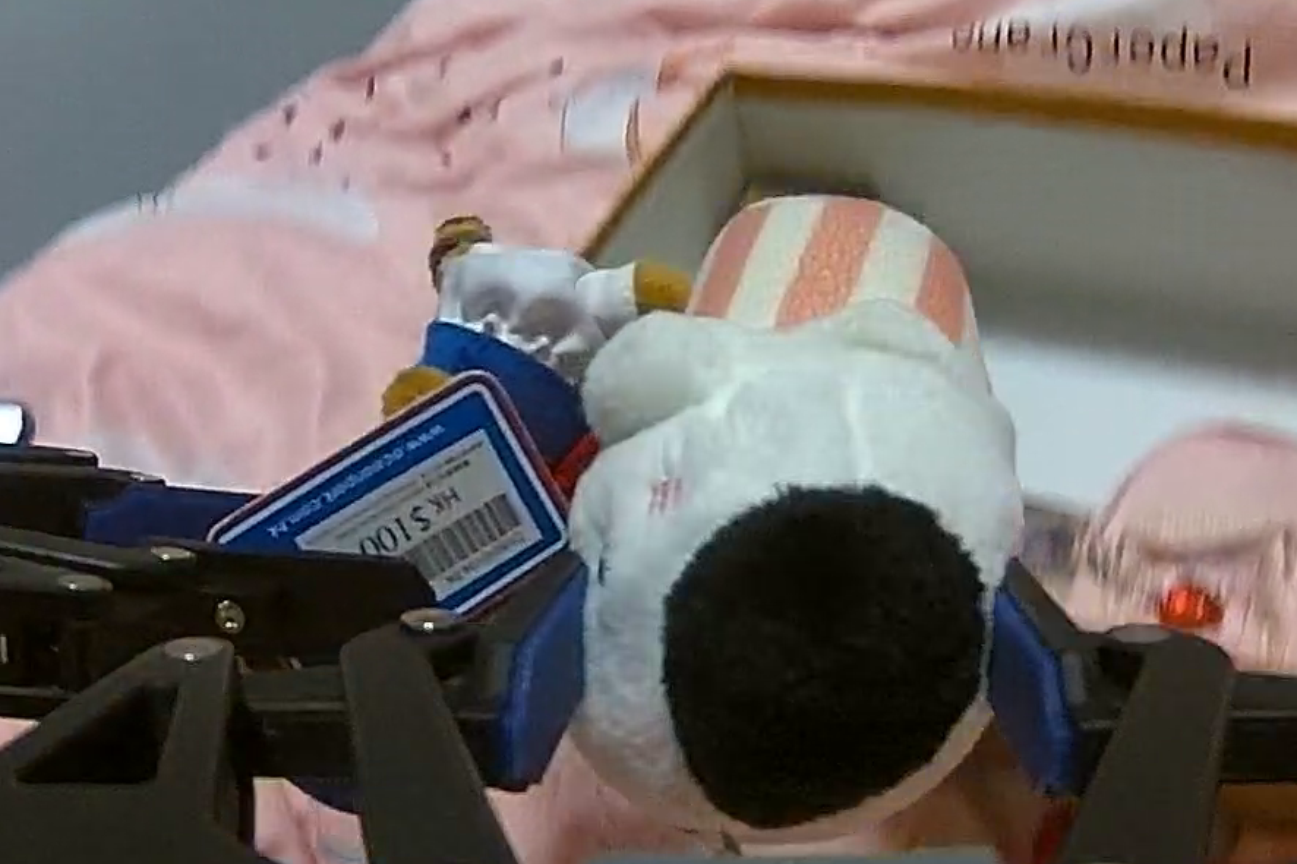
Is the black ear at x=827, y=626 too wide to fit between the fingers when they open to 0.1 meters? no
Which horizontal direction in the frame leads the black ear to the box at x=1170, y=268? right
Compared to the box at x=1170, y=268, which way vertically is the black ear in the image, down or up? down
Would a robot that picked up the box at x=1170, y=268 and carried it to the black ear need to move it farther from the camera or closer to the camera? closer
